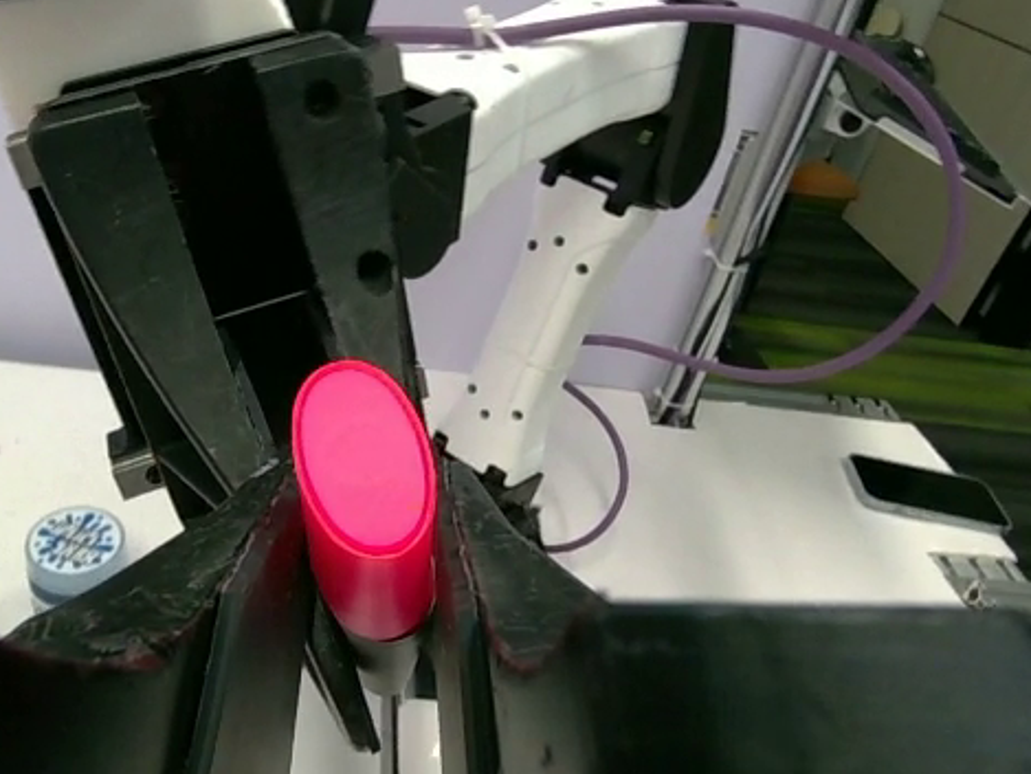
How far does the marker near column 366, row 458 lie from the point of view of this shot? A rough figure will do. Somewhere near 0.11 m.
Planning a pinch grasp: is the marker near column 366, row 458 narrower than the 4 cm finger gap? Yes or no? yes
